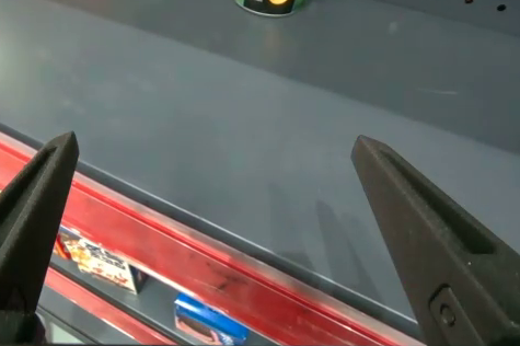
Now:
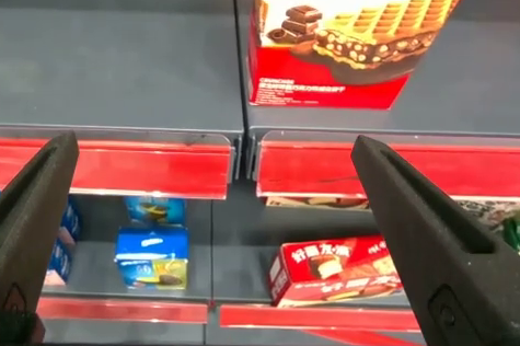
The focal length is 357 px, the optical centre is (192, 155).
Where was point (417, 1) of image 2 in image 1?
out of view
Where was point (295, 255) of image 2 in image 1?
out of view
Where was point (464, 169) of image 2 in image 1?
out of view
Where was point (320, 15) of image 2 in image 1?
out of view
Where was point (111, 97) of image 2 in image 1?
out of view
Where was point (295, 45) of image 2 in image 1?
out of view
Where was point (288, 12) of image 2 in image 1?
out of view
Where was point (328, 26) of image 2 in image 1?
out of view
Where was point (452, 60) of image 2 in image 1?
out of view
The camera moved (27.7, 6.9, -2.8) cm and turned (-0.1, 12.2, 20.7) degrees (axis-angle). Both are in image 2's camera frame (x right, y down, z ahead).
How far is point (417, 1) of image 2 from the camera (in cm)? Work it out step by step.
Match in image 1: out of view, so can't triangulate
Depth by eye ≈ 17.6 cm
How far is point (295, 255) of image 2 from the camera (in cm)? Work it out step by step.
Match in image 1: out of view, so can't triangulate
Depth by eye ≈ 48.1 cm
